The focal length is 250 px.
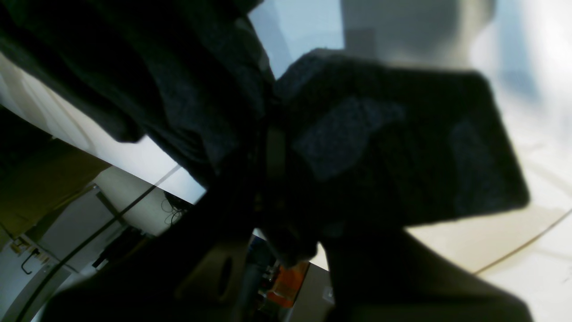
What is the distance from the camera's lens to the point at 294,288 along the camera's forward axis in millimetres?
1698

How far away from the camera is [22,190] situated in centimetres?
82.2

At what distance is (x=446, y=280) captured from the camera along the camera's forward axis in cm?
5.0

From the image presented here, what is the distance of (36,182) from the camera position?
83.9 centimetres

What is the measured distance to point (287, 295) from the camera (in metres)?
1.68

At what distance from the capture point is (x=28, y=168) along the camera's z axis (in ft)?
2.75
